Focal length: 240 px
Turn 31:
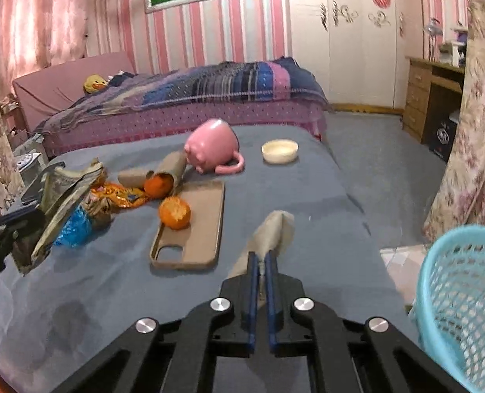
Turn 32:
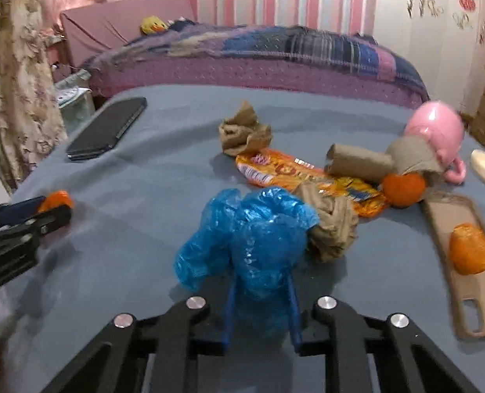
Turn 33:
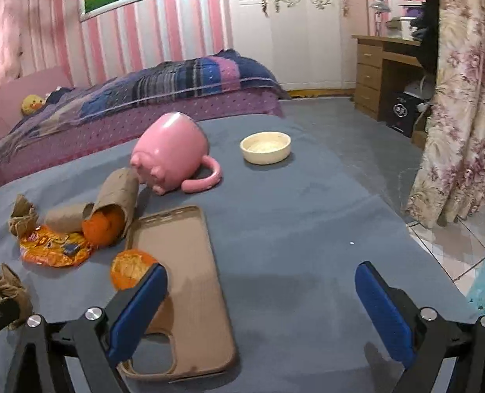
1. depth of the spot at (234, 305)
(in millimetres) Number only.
146
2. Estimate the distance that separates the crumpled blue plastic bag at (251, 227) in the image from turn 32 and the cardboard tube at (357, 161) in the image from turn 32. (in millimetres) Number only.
127
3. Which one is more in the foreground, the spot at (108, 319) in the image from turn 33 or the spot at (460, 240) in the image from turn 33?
spot at (108, 319) in the image from turn 33
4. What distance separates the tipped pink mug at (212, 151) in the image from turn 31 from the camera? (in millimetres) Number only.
368
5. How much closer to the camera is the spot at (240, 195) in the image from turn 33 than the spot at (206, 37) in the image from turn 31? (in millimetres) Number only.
2381
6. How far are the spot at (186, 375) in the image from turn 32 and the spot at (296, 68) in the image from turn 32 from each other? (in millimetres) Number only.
1151
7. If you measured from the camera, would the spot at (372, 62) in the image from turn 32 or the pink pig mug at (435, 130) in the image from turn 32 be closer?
pink pig mug at (435, 130) in the image from turn 32
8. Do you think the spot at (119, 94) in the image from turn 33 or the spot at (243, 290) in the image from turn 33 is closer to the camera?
spot at (243, 290) in the image from turn 33
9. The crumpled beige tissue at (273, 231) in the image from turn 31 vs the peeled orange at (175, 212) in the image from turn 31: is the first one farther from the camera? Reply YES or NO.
NO
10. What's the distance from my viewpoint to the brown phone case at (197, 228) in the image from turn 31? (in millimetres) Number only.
279
